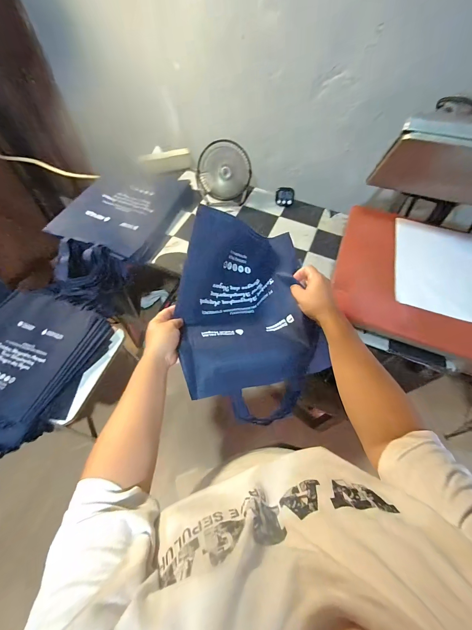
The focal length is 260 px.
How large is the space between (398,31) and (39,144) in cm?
142.8

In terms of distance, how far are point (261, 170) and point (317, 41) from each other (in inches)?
15.45

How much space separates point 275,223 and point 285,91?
429mm

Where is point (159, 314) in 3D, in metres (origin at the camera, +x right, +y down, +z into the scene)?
(-0.142, 0.000, 0.493)

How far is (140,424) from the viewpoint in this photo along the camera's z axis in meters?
0.360

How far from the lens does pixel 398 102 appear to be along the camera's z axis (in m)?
0.744

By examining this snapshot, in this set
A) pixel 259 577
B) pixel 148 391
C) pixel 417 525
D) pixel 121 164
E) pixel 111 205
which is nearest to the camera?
pixel 259 577

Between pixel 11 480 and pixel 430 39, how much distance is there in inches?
86.44

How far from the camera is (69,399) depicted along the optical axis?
92.9 cm

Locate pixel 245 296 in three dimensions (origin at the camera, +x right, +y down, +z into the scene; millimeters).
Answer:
(20, -42, 590)

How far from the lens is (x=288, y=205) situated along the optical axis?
966mm

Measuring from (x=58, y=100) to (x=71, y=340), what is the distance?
1.019 meters

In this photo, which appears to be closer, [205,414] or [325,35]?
[325,35]

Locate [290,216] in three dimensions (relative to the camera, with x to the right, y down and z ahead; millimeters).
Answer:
(205, -370, 988)

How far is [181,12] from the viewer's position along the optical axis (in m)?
0.788

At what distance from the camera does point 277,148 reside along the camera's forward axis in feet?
3.288

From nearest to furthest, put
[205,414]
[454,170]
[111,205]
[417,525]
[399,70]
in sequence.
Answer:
1. [417,525]
2. [454,170]
3. [399,70]
4. [111,205]
5. [205,414]

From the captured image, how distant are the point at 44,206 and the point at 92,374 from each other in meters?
0.863

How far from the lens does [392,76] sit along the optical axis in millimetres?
723

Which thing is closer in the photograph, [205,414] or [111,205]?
[111,205]

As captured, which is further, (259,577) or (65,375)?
(65,375)

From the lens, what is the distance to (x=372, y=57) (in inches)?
28.57

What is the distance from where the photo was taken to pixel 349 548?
0.196 meters
